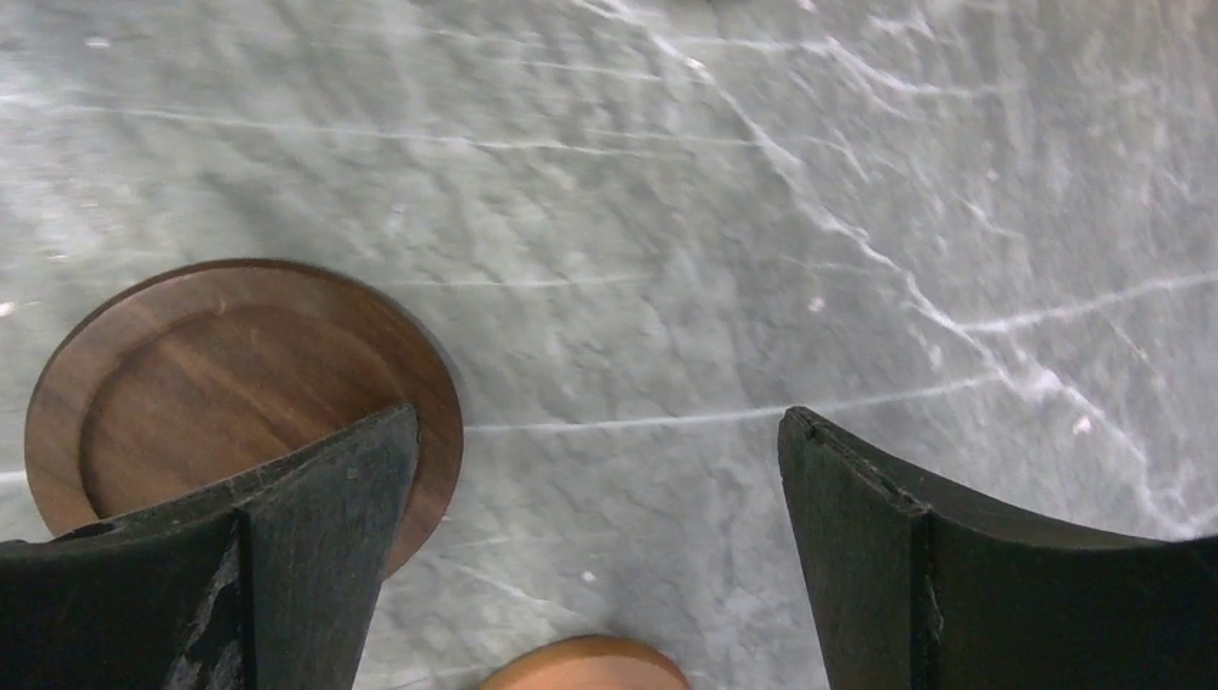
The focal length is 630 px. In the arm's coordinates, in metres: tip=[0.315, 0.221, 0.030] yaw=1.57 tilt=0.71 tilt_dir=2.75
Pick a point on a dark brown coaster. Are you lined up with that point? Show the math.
Dark brown coaster: at (247, 352)
Where the gripper would land if it went straight down: (571, 390)
Error right in the picture ≈ -0.076 m
Error up in the picture ≈ 0.018 m
Picture right, in the arm's axes = (cos(yaw), sin(yaw)) = (cos(1.57), sin(1.57)) = (0.001, 1.000)
Picture up, in the arm's axes = (-sin(yaw), cos(yaw)) = (-1.000, 0.001)
Move = error right × picture right + error up × picture up = -0.076 × (0.001, 1.000) + 0.018 × (-1.000, 0.001) = (-0.018, -0.076) m
New position = tip + move = (0.315, 0.221) + (-0.018, -0.076) = (0.297, 0.145) m
Distance to move = √((-0.018)² + (-0.076)²) = 0.078 m
Lined up (within 0.02 m)? 0.078 ≥ 0.02, so no
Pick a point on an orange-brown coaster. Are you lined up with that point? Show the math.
Orange-brown coaster: at (589, 661)
Where the gripper would land if it went straight down: (571, 390)
Error right in the picture ≈ 0.004 m
Error up in the picture ≈ -0.085 m
Picture right, in the arm's axes = (cos(yaw), sin(yaw)) = (cos(1.57), sin(1.57)) = (0.001, 1.000)
Picture up, in the arm's axes = (-sin(yaw), cos(yaw)) = (-1.000, 0.001)
Move = error right × picture right + error up × picture up = 0.004 × (0.001, 1.000) + (-0.085) × (-1.000, 0.001) = (0.085, 0.004) m
New position = tip + move = (0.315, 0.221) + (0.085, 0.004) = (0.400, 0.225) m
Distance to move = √(0.085² + 0.004²) = 0.085 m
Lined up (within 0.02 m)? 0.085 ≥ 0.02, so no
